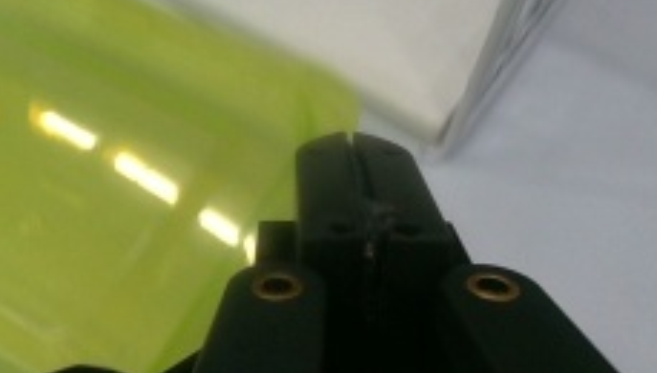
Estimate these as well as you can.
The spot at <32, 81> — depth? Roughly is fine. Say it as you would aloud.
eight inches
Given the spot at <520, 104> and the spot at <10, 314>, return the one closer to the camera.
the spot at <10, 314>
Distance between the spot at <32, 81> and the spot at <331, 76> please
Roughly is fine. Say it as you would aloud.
four inches
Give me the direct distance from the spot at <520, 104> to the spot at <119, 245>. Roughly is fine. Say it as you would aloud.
six inches
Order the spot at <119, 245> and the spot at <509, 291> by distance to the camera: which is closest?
the spot at <509, 291>
